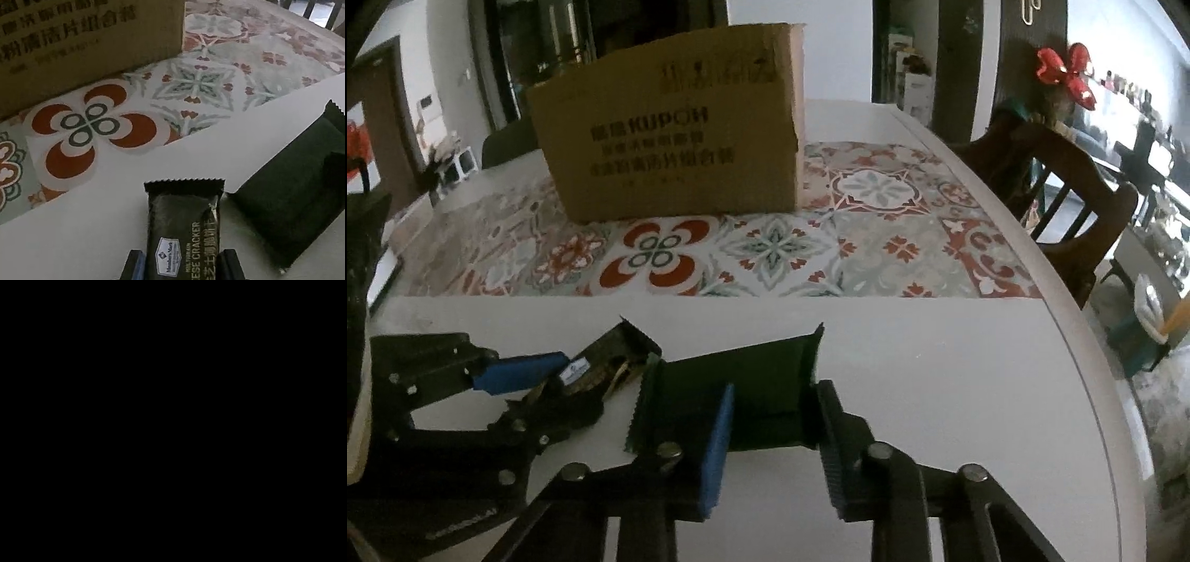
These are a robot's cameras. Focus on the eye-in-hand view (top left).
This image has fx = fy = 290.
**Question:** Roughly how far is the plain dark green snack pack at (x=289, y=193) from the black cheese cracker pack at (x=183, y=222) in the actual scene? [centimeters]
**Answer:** They're about 5.3 centimeters apart.

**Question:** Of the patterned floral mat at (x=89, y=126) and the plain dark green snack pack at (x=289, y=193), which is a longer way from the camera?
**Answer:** The patterned floral mat lies farther out.

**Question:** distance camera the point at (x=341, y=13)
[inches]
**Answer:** It's roughly 17.5 inches from the lens.

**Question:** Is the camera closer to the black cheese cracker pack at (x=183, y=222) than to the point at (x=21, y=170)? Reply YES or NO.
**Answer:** YES

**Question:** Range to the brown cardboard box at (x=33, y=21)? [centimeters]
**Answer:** Close to 17.5 centimeters.

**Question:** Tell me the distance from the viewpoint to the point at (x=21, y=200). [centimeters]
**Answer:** Its depth is about 15.3 centimeters.

